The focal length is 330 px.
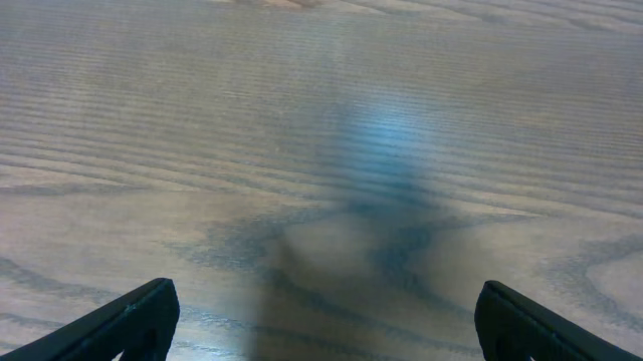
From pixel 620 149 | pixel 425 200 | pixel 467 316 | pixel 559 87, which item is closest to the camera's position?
pixel 467 316

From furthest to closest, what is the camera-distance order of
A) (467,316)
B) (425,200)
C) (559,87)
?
1. (559,87)
2. (425,200)
3. (467,316)

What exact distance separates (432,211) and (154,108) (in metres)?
0.208

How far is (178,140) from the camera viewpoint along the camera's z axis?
0.739 feet

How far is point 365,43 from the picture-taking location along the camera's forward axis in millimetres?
268

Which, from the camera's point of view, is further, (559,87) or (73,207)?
(559,87)

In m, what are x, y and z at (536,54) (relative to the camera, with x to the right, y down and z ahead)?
(0.176, -0.106, 0.270)

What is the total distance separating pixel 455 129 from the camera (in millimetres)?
236

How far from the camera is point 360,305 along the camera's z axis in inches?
7.27

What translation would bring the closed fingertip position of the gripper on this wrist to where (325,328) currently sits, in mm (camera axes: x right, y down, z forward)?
(1, 48, 84)

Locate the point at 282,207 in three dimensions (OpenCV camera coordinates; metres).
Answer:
(-0.026, 0.016, 0.208)

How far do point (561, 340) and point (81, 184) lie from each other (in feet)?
0.831

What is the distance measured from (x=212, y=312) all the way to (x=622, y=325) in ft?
0.760

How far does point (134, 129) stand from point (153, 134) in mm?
15

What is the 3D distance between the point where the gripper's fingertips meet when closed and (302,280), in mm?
98

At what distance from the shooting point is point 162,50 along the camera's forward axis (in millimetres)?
259

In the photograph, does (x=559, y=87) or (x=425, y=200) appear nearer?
(x=425, y=200)

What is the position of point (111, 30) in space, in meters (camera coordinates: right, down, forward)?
(-0.177, -0.125, 0.267)

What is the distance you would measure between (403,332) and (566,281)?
10.5cm

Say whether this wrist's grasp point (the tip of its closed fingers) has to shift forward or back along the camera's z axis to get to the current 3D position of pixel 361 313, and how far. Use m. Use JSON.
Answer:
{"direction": "forward", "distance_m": 0.088}

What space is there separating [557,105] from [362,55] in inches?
6.10

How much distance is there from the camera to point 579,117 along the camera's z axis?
0.244 metres

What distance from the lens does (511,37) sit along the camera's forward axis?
277 millimetres

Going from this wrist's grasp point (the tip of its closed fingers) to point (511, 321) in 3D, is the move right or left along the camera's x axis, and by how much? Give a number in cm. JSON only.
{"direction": "right", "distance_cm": 4.6}

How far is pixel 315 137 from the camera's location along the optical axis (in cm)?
23.0

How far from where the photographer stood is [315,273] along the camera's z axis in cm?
19.1

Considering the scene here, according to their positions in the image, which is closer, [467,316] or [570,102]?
[467,316]
